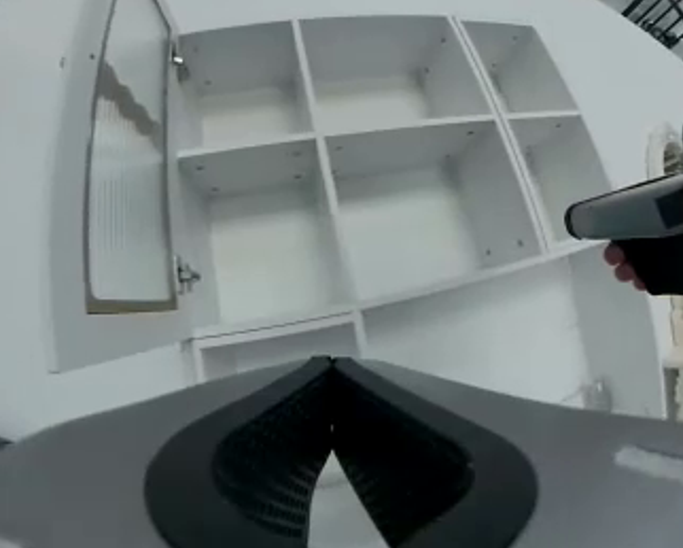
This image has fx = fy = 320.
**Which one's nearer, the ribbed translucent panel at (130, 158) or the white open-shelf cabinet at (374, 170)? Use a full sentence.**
Between the ribbed translucent panel at (130, 158) and the white open-shelf cabinet at (374, 170), the lens is nearest to the ribbed translucent panel.

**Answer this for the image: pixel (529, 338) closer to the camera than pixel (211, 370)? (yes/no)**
no

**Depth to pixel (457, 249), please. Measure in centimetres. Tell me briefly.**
Along the camera's viewing axis, pixel (457, 249) is 81.0 centimeters out.

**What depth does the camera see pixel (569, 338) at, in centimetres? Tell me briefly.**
The depth at pixel (569, 338) is 84.5 centimeters.

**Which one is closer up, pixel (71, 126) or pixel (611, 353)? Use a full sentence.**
The nearer to the camera, of pixel (71, 126) and pixel (611, 353), is pixel (71, 126).

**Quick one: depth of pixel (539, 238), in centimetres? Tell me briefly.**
Pixel (539, 238) lies at roughly 58.6 centimeters from the camera.

